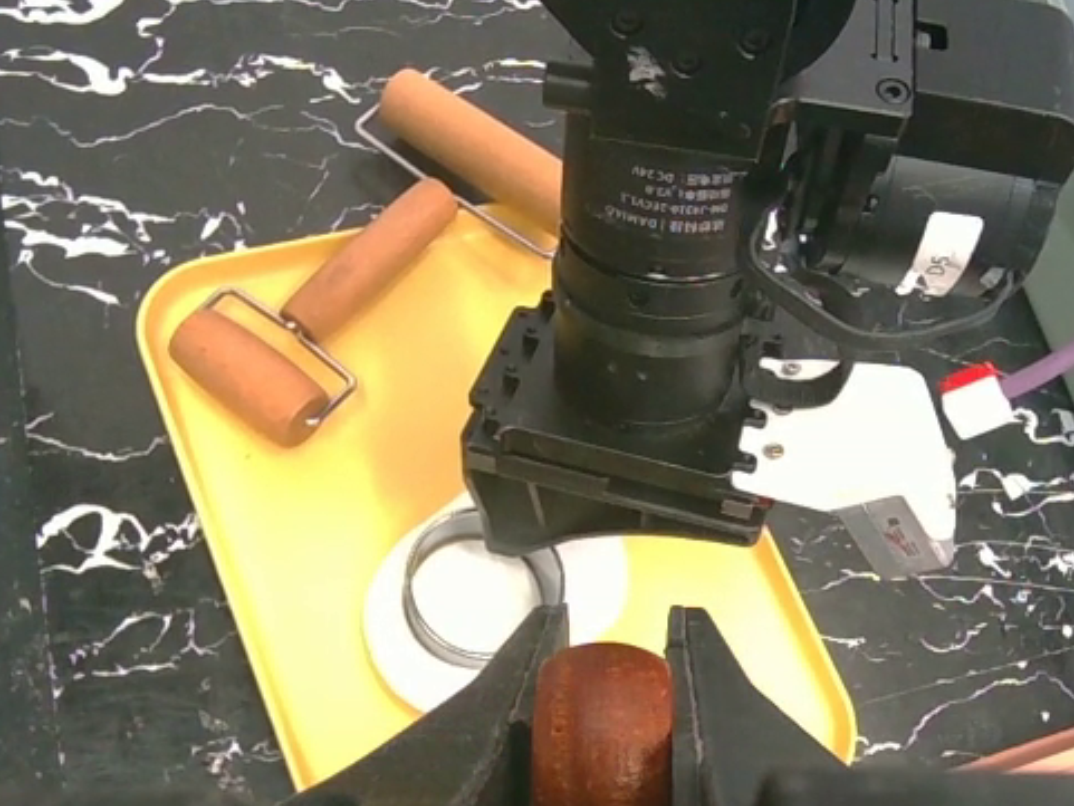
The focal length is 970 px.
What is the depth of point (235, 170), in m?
0.43
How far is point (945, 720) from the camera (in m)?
0.45
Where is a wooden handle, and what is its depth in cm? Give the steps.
Pixel: (380, 251)
Opposite edges: (304, 327), (445, 186)
Apparent size = √((445 − 304)² + (327 − 186)²) = 199 px
True size ≈ 8.8 cm
Distance from the camera = focal length × true size ÷ apparent size = 970 × 8.8 ÷ 199 = 42.9 cm
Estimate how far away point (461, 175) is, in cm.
45.1
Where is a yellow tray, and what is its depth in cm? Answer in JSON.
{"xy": [309, 507], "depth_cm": 39.0}
